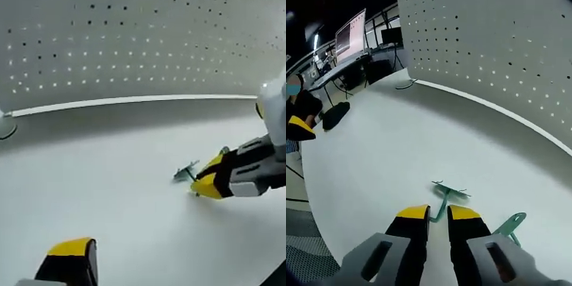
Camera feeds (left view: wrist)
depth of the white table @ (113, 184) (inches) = 10
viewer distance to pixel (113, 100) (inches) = 15
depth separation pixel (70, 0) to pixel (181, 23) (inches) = 3
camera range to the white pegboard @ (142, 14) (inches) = 11
